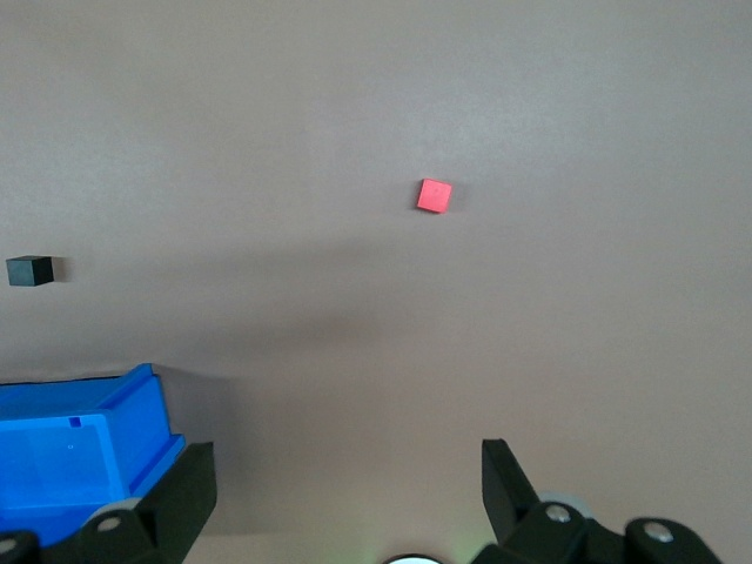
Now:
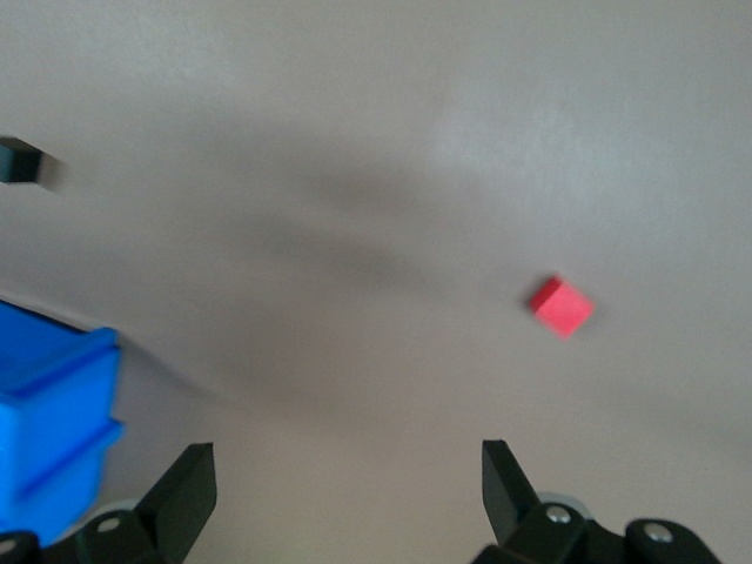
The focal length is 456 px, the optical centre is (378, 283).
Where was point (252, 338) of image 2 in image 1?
[247, 321]
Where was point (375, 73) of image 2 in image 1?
[250, 104]
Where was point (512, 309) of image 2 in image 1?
[406, 213]
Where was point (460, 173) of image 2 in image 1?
[332, 142]
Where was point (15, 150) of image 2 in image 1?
[32, 260]
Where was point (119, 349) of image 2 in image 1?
[158, 377]
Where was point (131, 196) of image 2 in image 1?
[123, 259]
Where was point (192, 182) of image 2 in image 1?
[161, 229]
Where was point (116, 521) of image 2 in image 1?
on the gripper
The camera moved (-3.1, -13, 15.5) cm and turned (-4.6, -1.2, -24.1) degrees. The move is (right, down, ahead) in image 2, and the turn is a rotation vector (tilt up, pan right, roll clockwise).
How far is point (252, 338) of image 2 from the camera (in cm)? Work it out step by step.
Match in image 1: (247, 321)
Lens distortion: small
Without the rotation = (247, 321) rotated by (4.6, 1.2, 24.1) degrees = (260, 231)
Disparity in y = 231 − 338 = -107 px
Pixels from centre = 231 − 283 = -52 px
Depth = (focal length × move down − pixels from centre × move ahead) / disparity = (456 × (-13) − (-52) × 15.5) / (-107) = (-5928 − (-806)) / (-107) = -5122 / (-107) = 47.9 cm
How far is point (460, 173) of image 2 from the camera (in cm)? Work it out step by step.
Match in image 1: (332, 142)
Lens distortion: small
Without the rotation = (332, 142) rotated by (4.6, 1.2, 24.1) degrees = (411, 97)
Disparity in y = 97 − 173 = -76 px
Pixels from centre = 97 − 283 = -186 px
Depth = (focal length × move down − pixels from centre × move ahead) / disparity = (456 × (-13) − (-186) × 15.5) / (-76) = (-5928 − (-2883)) / (-76) = -3045 / (-76) = 40.1 cm
